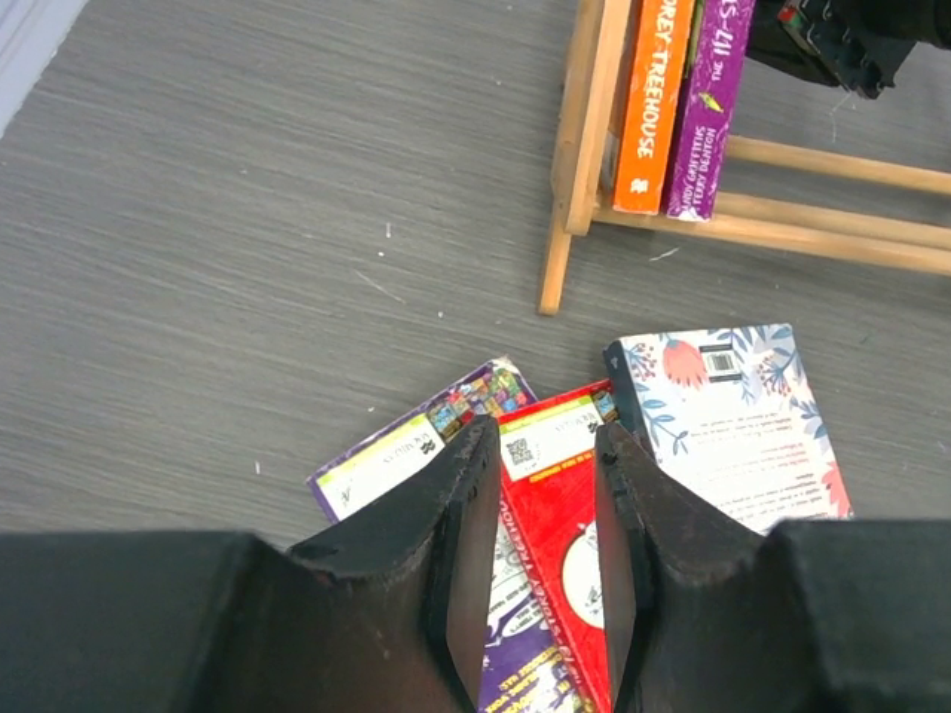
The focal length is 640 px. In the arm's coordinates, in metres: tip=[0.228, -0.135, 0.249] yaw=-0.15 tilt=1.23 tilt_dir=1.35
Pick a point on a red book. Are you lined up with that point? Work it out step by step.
Red book: at (547, 430)
Going straight down, the gripper lands at: (466, 531)
Error right in the image ≈ 0.035 m
Error up in the image ≈ 0.048 m
Image right, in the arm's axes = (cos(yaw), sin(yaw)) = (cos(-0.15), sin(-0.15)) = (0.989, -0.149)
Image up, in the arm's axes = (-sin(yaw), cos(yaw)) = (0.149, 0.989)
Move = error right × image right + error up × image up = 0.035 × (0.989, -0.149) + 0.048 × (0.149, 0.989) = (0.042, 0.042) m
Target = tip + move = (0.228, -0.135) + (0.042, 0.042) = (0.270, -0.093) m
Distance to move = √(0.042² + 0.042²) = 0.059 m
Lined up (within 0.02 m)? 0.059 ≥ 0.02, so no
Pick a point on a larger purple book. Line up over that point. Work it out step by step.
Larger purple book: at (525, 687)
Going straight down, the gripper lands at: (466, 531)
Error right in the image ≈ 0.032 m
Error up in the image ≈ -0.079 m
Image right, in the arm's axes = (cos(yaw), sin(yaw)) = (cos(-0.15), sin(-0.15)) = (0.989, -0.149)
Image up, in the arm's axes = (-sin(yaw), cos(yaw)) = (0.149, 0.989)
Move = error right × image right + error up × image up = 0.032 × (0.989, -0.149) + (-0.079) × (0.149, 0.989) = (0.020, -0.083) m
Target = tip + move = (0.228, -0.135) + (0.020, -0.083) = (0.248, -0.218) m
Distance to move = √(0.020² + (-0.083)²) = 0.085 m
Already lined up (within 0.02 m)? 0.085 ≥ 0.02, so no
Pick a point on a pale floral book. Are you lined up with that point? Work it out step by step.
Pale floral book: at (713, 394)
Going straight down, the gripper lands at: (466, 531)
Error right in the image ≈ 0.133 m
Error up in the image ≈ 0.075 m
Image right, in the arm's axes = (cos(yaw), sin(yaw)) = (cos(-0.15), sin(-0.15)) = (0.989, -0.149)
Image up, in the arm's axes = (-sin(yaw), cos(yaw)) = (0.149, 0.989)
Move = error right × image right + error up × image up = 0.133 × (0.989, -0.149) + 0.075 × (0.149, 0.989) = (0.143, 0.054) m
Target = tip + move = (0.228, -0.135) + (0.143, 0.054) = (0.371, -0.081) m
Distance to move = √(0.143² + 0.054²) = 0.153 m
Lined up (within 0.02 m)? 0.153 ≥ 0.02, so no
